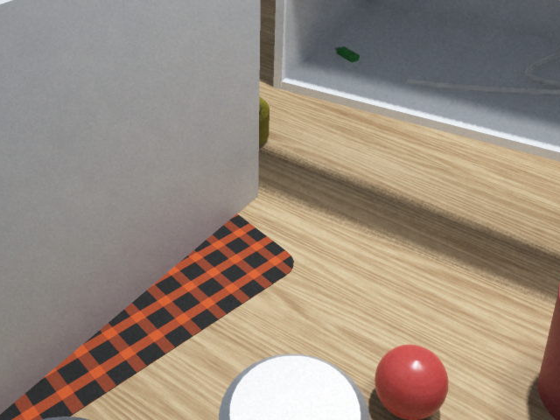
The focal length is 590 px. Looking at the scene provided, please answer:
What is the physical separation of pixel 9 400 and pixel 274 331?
6.48 inches

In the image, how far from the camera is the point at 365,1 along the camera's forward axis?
0.863 m

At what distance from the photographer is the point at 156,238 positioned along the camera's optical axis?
408 mm

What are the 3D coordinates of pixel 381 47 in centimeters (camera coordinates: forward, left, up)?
(74.0, -12.9, 20.5)

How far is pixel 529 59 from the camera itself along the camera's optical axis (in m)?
0.731

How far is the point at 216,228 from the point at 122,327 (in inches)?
4.47

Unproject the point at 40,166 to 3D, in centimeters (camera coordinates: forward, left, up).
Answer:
(30.0, 12.1, 2.2)

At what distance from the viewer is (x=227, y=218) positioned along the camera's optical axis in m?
0.481

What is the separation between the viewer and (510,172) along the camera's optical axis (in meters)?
0.553

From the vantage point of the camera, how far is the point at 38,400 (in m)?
0.352

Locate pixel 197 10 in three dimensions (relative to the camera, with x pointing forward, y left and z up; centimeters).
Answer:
(35.4, 5.0, 11.9)

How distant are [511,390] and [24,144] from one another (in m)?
0.316

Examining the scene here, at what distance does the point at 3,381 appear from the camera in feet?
1.106

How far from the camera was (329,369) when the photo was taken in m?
0.216

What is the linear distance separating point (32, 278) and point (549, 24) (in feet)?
2.375

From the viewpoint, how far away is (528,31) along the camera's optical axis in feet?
2.586
